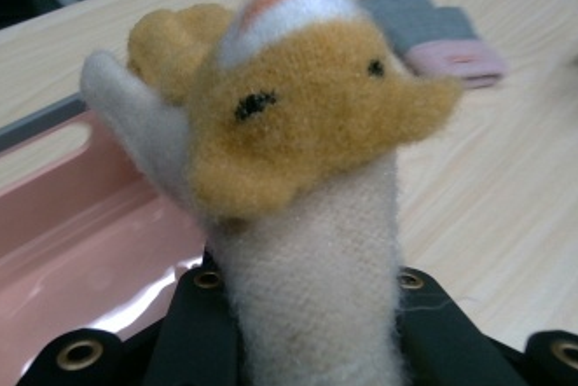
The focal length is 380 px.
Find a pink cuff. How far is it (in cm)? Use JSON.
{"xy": [463, 60], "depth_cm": 35.2}
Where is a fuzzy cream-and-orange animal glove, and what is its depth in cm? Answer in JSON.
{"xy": [266, 138], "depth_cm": 6.1}
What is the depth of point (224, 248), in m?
0.071
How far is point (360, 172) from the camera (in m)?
0.066
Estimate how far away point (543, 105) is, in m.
0.353
